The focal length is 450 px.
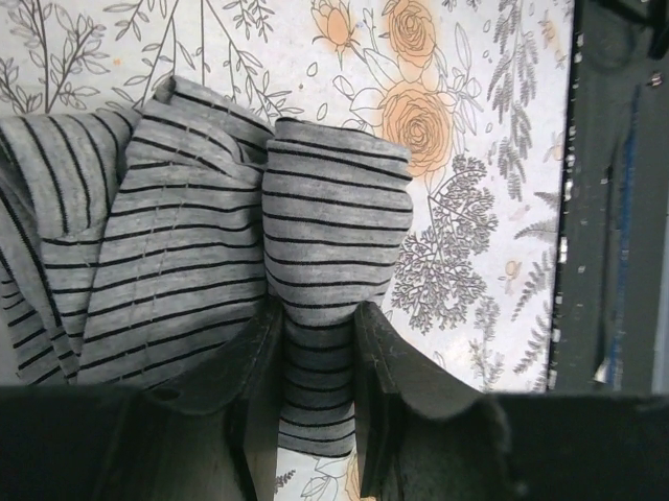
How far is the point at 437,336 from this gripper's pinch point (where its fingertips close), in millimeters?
80

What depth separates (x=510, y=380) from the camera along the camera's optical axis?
23.8 cm

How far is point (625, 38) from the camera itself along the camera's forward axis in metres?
0.274

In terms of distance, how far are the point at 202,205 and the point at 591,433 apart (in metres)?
0.106

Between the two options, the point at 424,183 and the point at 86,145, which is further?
the point at 424,183

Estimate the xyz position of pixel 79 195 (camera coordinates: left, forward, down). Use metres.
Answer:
(0.061, 0.107, -0.013)

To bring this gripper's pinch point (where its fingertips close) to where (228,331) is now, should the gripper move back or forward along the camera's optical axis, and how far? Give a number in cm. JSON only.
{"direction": "back", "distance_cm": 2.1}

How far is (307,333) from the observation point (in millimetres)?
125

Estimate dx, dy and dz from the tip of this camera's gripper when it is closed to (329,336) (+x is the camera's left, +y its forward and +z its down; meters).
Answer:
(-0.002, -0.023, 0.004)

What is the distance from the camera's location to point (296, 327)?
0.126 metres

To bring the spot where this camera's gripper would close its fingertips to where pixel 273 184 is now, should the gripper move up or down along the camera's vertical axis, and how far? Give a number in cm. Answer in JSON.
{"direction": "up", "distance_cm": 3.8}

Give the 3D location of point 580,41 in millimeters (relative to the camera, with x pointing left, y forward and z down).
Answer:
(-139, 254, -118)

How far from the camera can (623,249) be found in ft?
0.938

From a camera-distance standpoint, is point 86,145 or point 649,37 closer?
point 86,145

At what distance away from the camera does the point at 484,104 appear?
0.217 meters

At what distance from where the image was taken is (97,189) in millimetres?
110

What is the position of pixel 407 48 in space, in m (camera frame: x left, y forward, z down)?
(-0.031, 0.190, -0.085)

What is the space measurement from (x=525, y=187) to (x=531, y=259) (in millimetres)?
39

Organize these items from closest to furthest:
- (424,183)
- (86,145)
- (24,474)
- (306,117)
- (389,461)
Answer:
(24,474)
(389,461)
(86,145)
(306,117)
(424,183)

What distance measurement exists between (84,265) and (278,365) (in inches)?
2.12

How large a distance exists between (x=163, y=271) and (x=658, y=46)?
1.080 ft

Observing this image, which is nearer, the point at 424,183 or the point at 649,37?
the point at 424,183

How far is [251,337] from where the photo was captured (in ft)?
0.339

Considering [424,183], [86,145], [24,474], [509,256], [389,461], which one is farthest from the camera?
[509,256]

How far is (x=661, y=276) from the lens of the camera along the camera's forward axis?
31.3cm

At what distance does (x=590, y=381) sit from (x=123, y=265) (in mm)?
279
